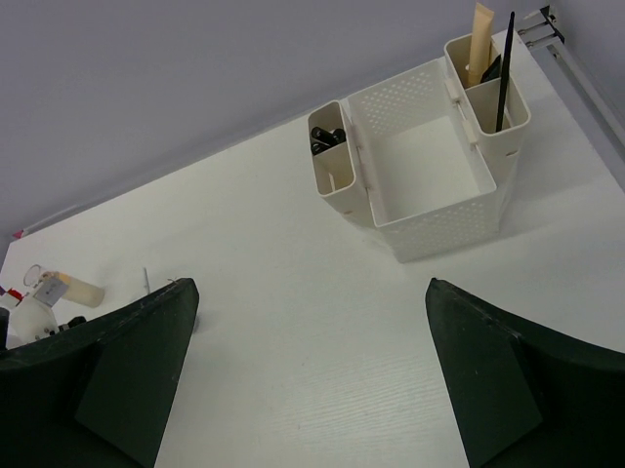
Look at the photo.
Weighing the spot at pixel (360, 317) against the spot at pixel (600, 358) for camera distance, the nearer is the spot at pixel (600, 358).
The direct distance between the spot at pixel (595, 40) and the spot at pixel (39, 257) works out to 103 centimeters.
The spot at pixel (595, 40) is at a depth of 49 centimeters.
